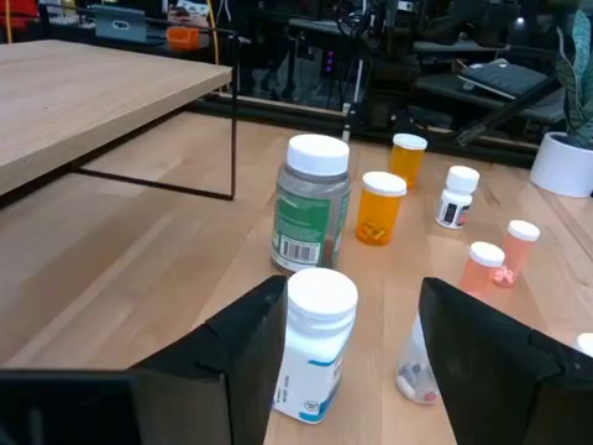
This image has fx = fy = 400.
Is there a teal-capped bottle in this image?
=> No.
